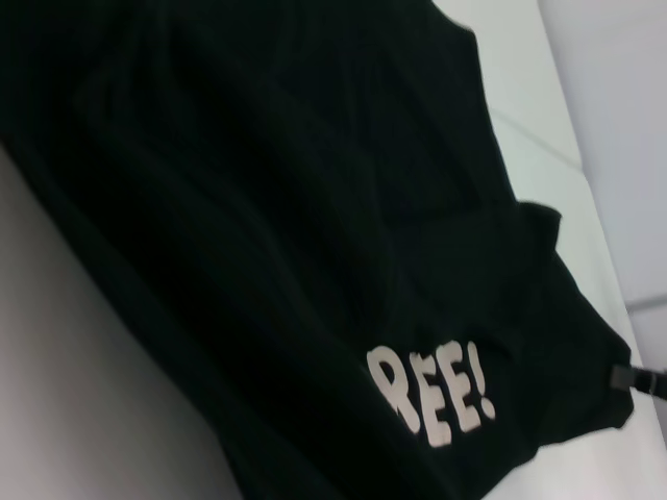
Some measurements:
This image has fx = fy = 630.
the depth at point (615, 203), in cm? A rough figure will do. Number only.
84
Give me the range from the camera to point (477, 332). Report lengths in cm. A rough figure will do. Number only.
41
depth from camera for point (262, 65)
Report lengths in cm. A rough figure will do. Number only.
33
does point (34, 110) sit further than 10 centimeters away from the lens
Yes.
